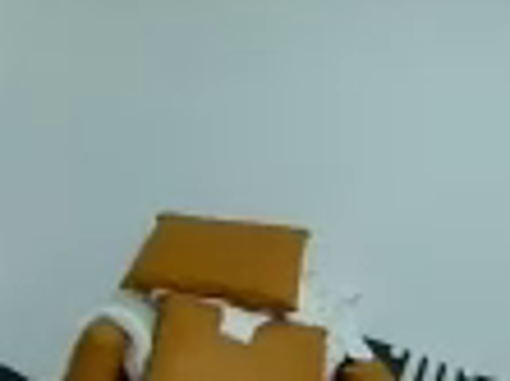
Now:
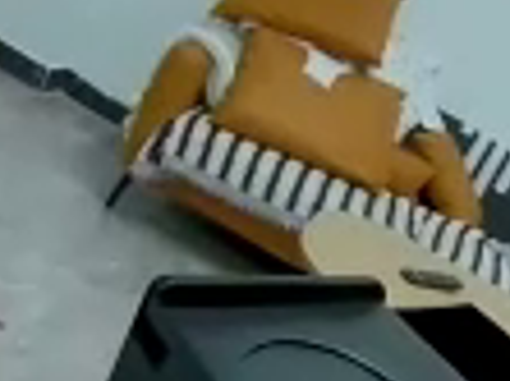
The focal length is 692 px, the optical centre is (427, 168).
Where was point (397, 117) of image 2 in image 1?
[323, 355]
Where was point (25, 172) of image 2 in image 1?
out of view
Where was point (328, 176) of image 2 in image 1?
out of view
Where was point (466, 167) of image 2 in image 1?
out of view
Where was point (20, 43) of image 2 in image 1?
out of view
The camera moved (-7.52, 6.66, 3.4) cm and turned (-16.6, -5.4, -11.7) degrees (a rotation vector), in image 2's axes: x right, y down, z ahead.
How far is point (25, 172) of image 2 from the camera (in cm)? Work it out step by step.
In image 1: out of view, so can't triangulate
Estimated depth ≈ 178.7 cm
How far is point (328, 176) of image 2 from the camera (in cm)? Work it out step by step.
In image 1: out of view, so can't triangulate
Estimated depth ≈ 191.2 cm
